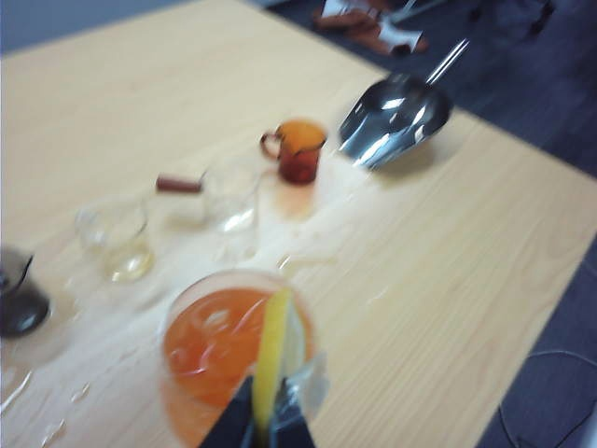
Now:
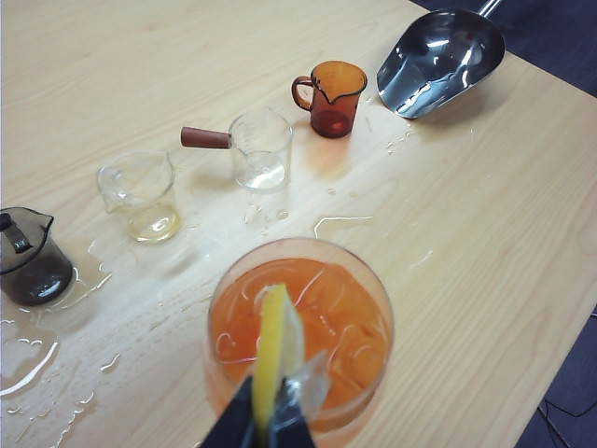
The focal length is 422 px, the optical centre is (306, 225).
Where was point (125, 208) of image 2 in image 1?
[101, 248]
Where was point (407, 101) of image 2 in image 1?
[366, 153]
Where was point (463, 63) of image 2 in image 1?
[415, 121]
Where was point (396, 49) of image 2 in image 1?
[356, 109]
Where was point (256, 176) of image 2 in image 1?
[227, 219]
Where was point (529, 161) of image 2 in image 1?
[476, 207]
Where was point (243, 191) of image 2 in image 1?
[214, 232]
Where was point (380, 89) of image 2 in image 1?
[342, 142]
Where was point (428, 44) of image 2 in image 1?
[384, 105]
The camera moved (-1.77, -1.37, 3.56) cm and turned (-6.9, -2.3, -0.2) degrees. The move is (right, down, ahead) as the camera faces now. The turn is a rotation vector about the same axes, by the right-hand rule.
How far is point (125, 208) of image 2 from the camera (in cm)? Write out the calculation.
Match in image 1: (101, 248)
Lens distortion: small
With the camera's turn undone = (101, 248) rotated by (6.9, 2.3, 0.2) degrees = (121, 196)
Disparity in y = 196 - 208 = -12 px
Pixels from centre = 196 - 225 = -29 px
Depth = (focal length · move down - pixels from centre · move ahead) / disparity = (422 · (-1.37) - (-29) · 3.56) / (-12) = (-578.14 - (-103.24)) / (-12) = -474.9 / (-12) = 39.6 cm
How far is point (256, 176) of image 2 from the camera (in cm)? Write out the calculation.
Match in image 1: (227, 219)
Lens distortion: small
With the camera's turn undone = (227, 219) rotated by (6.9, 2.3, 0.2) degrees = (244, 168)
Disparity in x = 244 - 256 = -12 px
Pixels from centre = 244 - 306 = -62 px
Depth = (focal length · move right - pixels from centre · move ahead) / disparity = (422 · (-1.77) - (-62) · 3.56) / (-12) = (-746.94 - (-220.72)) / (-12) = -526.22 / (-12) = 43.9 cm
